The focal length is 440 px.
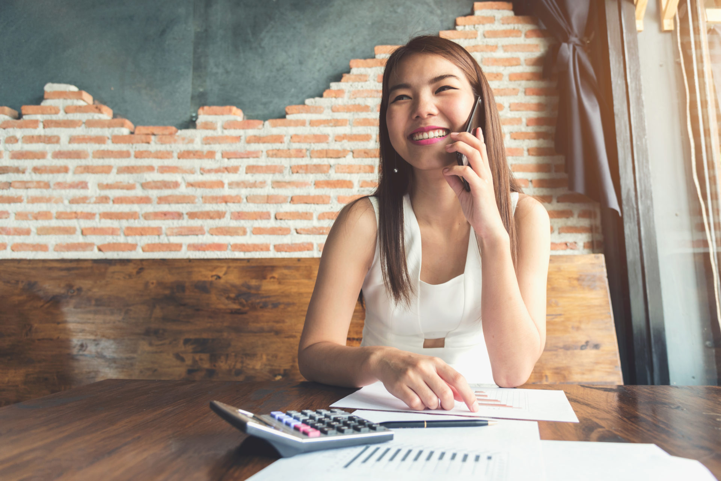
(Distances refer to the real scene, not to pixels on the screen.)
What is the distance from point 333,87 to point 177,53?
95 centimetres

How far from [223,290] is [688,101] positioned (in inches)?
76.5

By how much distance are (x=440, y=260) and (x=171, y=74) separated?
212 cm

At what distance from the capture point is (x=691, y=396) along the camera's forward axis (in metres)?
0.73

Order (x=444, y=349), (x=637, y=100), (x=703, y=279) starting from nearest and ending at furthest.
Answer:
(x=444, y=349), (x=703, y=279), (x=637, y=100)

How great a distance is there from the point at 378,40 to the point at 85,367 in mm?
2133

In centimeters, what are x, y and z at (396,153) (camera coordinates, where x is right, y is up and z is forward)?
(11, 26, 132)

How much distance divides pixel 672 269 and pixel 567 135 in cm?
77

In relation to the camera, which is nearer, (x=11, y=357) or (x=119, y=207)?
(x=11, y=357)

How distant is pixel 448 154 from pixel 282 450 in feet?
2.82

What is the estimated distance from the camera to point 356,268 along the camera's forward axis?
1.12 metres

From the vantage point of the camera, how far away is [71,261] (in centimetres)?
184

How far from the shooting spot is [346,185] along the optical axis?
2299mm

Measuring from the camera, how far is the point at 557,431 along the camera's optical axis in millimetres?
523

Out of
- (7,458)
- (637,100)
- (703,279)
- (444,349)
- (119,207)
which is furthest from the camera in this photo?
(119,207)

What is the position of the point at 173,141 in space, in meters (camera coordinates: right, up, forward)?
(-1.01, 0.53, 2.39)

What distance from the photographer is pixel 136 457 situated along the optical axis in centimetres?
44

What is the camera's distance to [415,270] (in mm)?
1145

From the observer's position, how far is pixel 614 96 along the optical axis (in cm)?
202

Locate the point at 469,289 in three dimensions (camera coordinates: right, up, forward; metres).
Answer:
(0.27, -0.12, 1.09)

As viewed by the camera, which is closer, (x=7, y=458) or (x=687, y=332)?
(x=7, y=458)

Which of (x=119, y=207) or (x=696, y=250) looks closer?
(x=696, y=250)

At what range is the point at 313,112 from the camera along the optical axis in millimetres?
2389
